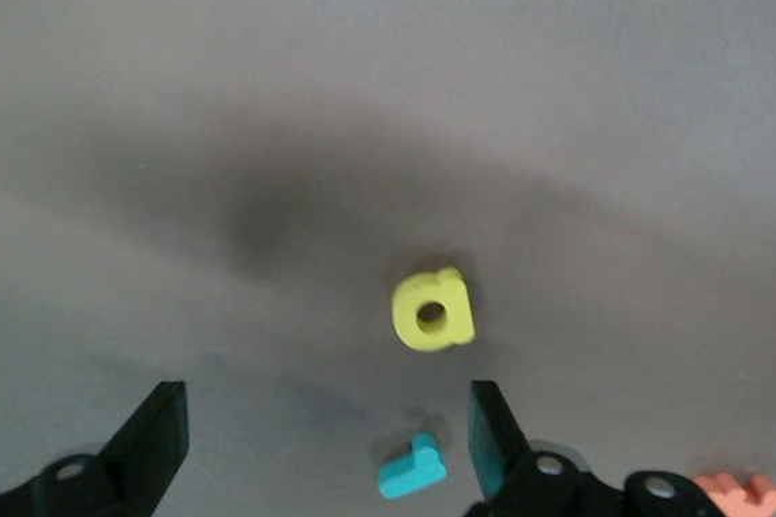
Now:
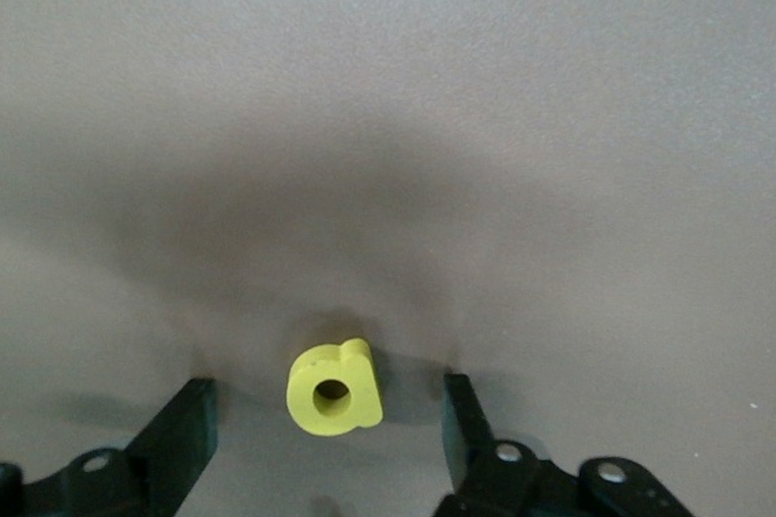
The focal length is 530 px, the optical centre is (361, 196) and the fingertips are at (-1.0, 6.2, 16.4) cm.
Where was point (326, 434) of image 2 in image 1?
[425, 350]
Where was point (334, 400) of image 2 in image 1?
[435, 318]
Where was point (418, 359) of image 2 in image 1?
[503, 286]
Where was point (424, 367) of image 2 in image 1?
[510, 292]
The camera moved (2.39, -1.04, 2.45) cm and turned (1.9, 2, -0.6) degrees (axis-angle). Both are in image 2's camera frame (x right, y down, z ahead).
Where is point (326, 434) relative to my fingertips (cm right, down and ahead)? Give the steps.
In image 1: (425, 350)
Lens distortion: small
With the camera's turn undone = (425, 350) rotated by (-1.9, -2, 0.6) degrees = (405, 369)
Disparity in x = 405 - 326 = 79 px
Pixels from centre = 405 - 361 = 44 px
Depth = (focal length × move right - pixels from centre × move ahead) / disparity = (530 × 2.39 - 44 × 2.45) / 79 = (1266.7 - 107.8) / 79 = 1158.9 / 79 = 14.7 cm
Right of the camera = (x - centre x) × depth / focal length = (326 - 361) × 14.7 / 530 = -1.0 cm
Down from the camera = (y - centre y) × depth / focal length = (434 - 196) × 14.7 / 530 = 6.6 cm
From the fingertips = (right, down, depth) - fingertips = (-1.0, 6.6, 14.7) - (-1.0, 6.2, 16.4) = (0.0, 0.4, -1.7) cm
Between the fingers? yes
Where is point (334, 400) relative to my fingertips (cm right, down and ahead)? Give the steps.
In image 1: (435, 318)
Lens distortion: small
With the camera's turn undone = (435, 318) rotated by (-1.9, -2, 0.6) degrees = (415, 337)
Disparity in x = 415 - 334 = 81 px
Pixels from centre = 415 - 361 = 54 px
Depth = (focal length × move right - pixels from centre × move ahead) / disparity = (530 × 2.39 - 54 × 2.45) / 81 = (1266.7 - 132.3) / 81 = 1134.4 / 81 = 14.0 cm
Right of the camera = (x - centre x) × depth / focal length = (334 - 361) × 14.0 / 530 = -0.7 cm
Down from the camera = (y - centre y) × depth / focal length = (400 - 196) × 14.0 / 530 = 5.4 cm
From the fingertips = (right, down, depth) - fingertips = (-0.7, 5.4, 14.0) - (-1.0, 6.2, 16.4) = (0.3, -0.8, -2.4) cm
Between the fingers? yes
